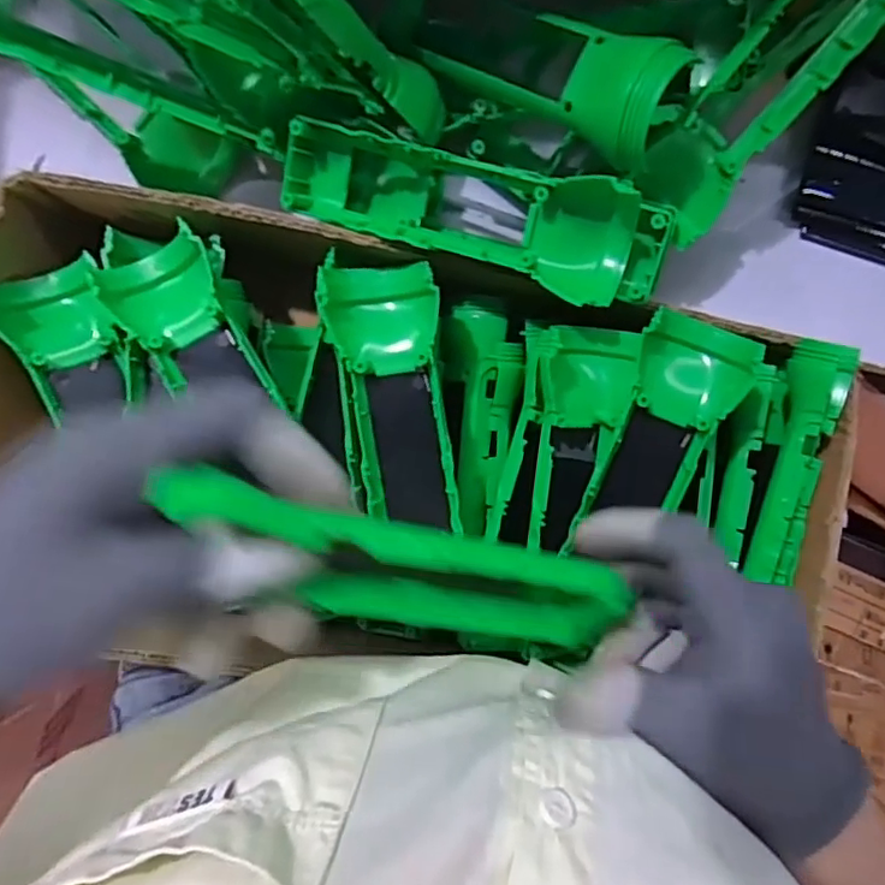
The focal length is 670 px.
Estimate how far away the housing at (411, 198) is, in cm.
31.0
